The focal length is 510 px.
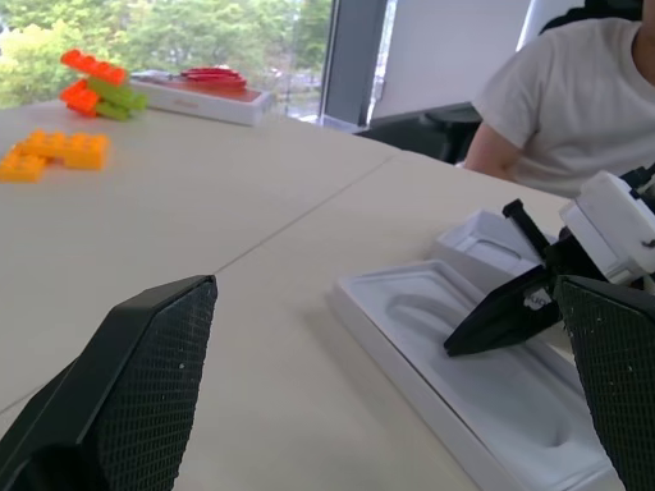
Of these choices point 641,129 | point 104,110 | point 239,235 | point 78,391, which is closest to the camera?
point 78,391

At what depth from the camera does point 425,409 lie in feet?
0.830

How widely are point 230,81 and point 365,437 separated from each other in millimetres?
546

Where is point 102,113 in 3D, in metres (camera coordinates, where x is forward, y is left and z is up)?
(0.572, 0.252, 0.149)

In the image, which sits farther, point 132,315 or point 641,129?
point 641,129

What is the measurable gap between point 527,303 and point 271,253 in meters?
0.178

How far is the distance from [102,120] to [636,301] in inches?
23.02

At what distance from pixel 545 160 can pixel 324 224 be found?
25.40 inches

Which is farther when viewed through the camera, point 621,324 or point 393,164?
point 393,164

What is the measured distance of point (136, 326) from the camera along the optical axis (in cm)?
7.2

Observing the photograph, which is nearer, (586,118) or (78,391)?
(78,391)

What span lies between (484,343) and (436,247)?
13.1cm

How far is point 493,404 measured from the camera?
26.3 centimetres

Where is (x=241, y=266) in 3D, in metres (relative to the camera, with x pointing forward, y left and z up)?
(0.347, 0.058, -0.015)

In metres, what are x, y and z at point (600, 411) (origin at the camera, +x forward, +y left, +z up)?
(0.083, -0.047, -0.028)

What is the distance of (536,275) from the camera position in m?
0.279

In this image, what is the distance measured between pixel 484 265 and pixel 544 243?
9.5 centimetres

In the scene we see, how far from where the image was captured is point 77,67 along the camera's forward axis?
1.820 feet

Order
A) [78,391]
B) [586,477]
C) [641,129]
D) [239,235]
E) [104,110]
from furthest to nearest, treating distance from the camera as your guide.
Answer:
[641,129] → [104,110] → [239,235] → [586,477] → [78,391]

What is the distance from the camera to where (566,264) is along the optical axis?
0.268 m

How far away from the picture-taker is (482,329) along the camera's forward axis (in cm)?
28.3

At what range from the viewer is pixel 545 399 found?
27.2cm

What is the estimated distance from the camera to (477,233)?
0.442 m
